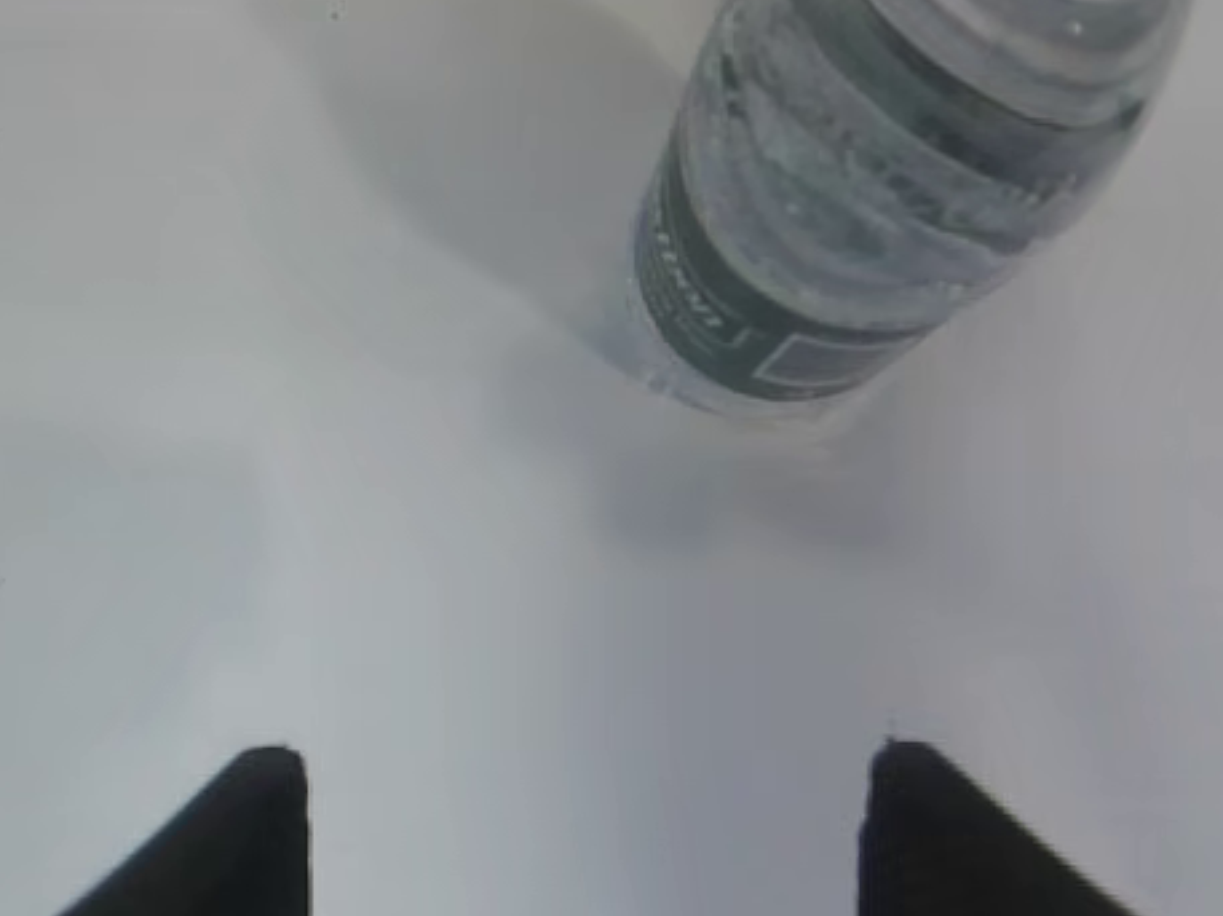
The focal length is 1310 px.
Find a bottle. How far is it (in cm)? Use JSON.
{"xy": [927, 73], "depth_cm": 14.7}
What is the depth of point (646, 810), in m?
0.262
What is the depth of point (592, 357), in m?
0.275
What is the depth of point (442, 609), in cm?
26.5
